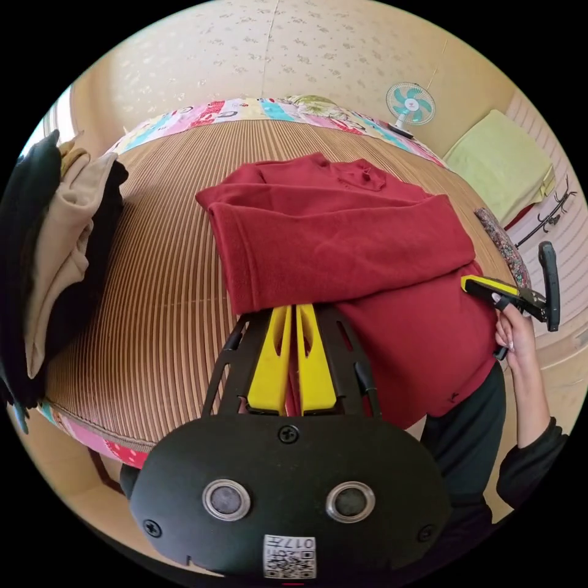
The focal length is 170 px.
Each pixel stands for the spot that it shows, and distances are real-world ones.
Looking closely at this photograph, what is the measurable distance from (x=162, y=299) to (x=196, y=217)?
12.2 cm

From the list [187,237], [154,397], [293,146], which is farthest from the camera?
[293,146]

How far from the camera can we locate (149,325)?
0.138 metres

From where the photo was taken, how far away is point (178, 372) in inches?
5.06

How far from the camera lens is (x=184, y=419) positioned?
11.2cm

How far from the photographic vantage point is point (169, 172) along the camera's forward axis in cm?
23.3

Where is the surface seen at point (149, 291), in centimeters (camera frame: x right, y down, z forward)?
(-16.4, -1.0, 15.0)

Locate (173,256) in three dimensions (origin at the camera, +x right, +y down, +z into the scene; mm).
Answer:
(-145, -52, 170)

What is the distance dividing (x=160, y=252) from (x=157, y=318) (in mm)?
86

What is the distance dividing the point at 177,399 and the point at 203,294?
0.348 feet

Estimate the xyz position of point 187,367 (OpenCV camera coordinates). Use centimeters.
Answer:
(-10.0, 6.1, 13.2)

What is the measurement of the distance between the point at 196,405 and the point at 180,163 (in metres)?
0.434

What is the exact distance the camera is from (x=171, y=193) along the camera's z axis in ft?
0.687

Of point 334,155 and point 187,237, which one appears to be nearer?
point 187,237

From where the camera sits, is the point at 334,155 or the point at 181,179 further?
the point at 334,155

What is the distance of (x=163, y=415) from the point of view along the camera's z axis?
0.359 ft

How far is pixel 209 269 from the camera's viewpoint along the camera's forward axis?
171 mm

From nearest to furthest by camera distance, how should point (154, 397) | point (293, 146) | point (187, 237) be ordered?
point (154, 397), point (187, 237), point (293, 146)

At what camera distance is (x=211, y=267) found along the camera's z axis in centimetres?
17.2

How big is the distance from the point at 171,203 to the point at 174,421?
0.289 metres

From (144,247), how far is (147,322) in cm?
10.8

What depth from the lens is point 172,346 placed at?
136 millimetres
